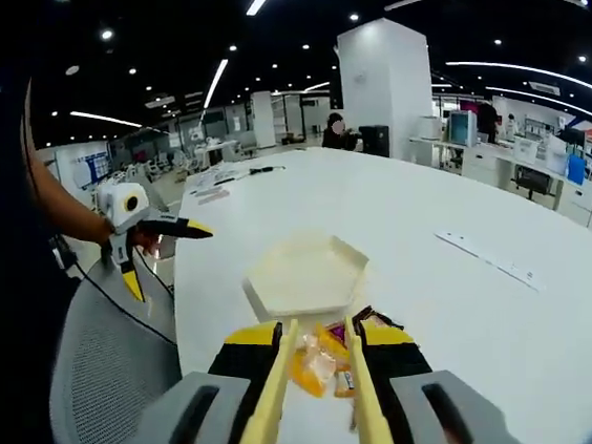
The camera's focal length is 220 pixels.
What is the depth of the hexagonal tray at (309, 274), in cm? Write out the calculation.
Real size ≈ 20.8 cm
Edges: (247, 278), (363, 269)
Size in the image = √((363 − 247)² + (278 − 269)²) = 116 px
Distance = focal length × real size / size in the image = 220 × 20.8 / 116 = 39.4 cm
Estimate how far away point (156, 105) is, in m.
4.297
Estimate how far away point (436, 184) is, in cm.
81.6
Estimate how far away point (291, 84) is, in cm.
552.3
